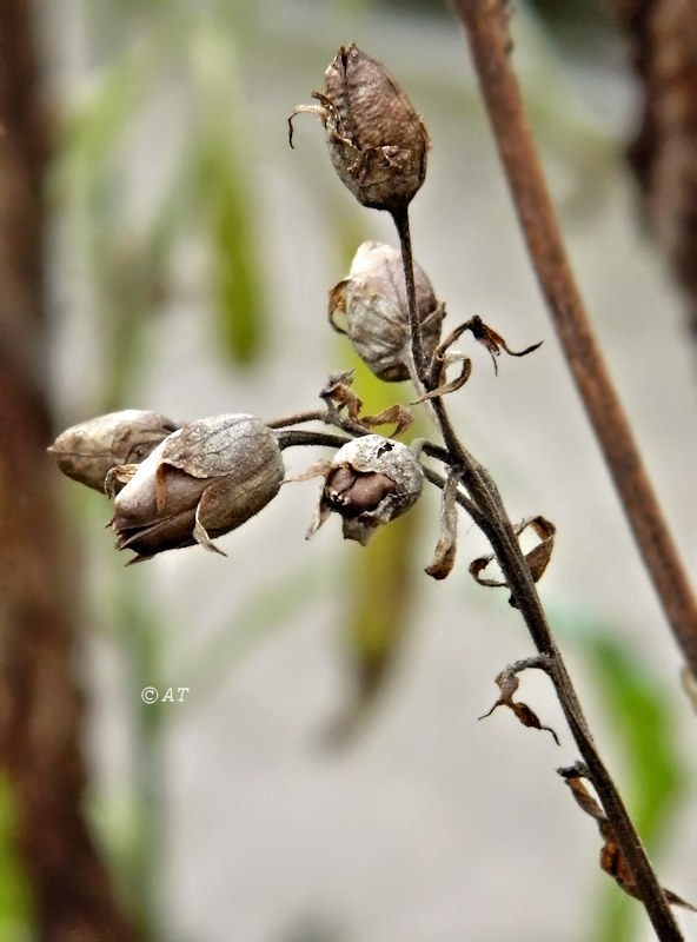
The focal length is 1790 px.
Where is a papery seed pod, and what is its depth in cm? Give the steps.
Position in the image: (198, 485)
Edges: (117, 538), (274, 436)
Size in pixels = √((274 - 117)² + (538 - 436)²) = 187 px
Real size ≈ 1.7 cm
Distance from the camera = focal length · real size / size in pixels = 1790 · 1.7 / 187 = 16.3 cm
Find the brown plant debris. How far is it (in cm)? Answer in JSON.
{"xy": [446, 531], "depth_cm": 15.9}
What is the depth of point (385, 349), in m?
0.178
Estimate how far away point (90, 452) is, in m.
0.177
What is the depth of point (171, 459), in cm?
16.4
